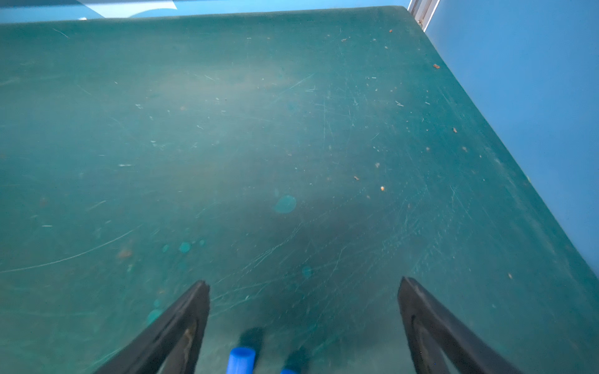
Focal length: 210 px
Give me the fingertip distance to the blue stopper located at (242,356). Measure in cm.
7.1 centimetres
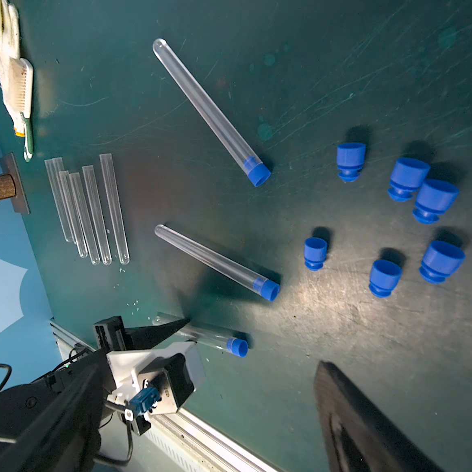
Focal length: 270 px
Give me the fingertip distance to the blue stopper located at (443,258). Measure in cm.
14.0 centimetres
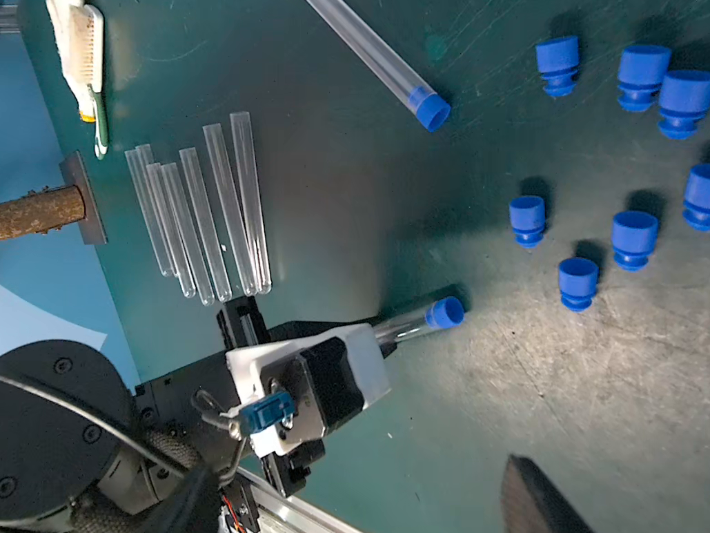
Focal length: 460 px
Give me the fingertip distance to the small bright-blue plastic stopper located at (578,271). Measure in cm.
15.1 centimetres
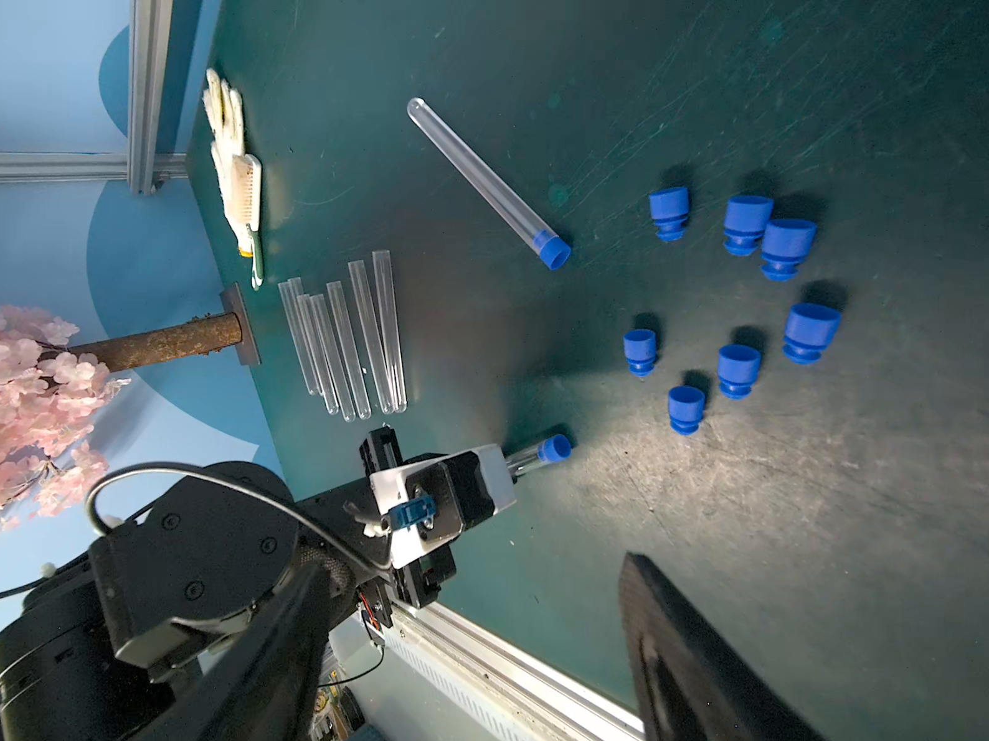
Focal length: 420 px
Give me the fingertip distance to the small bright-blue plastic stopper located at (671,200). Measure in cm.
16.7 centimetres
